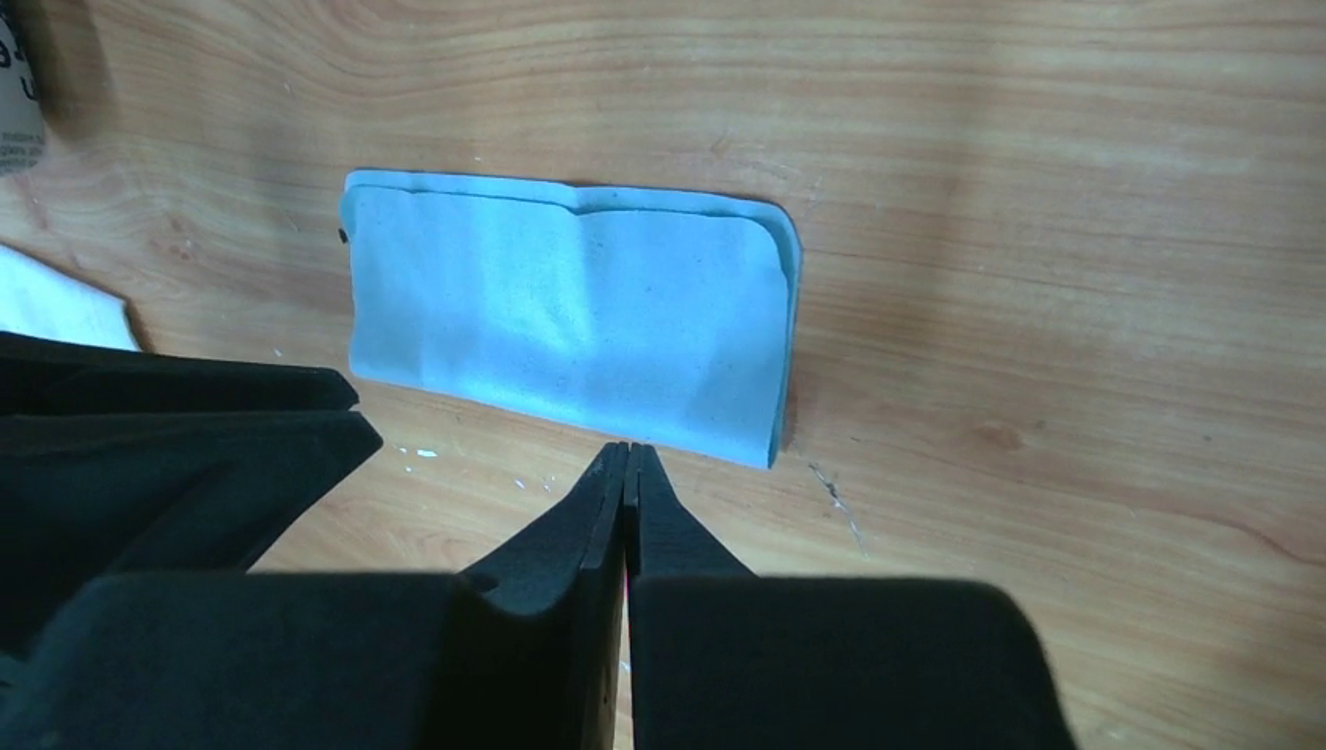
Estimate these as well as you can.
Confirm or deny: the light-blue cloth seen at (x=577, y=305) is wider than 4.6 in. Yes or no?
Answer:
No
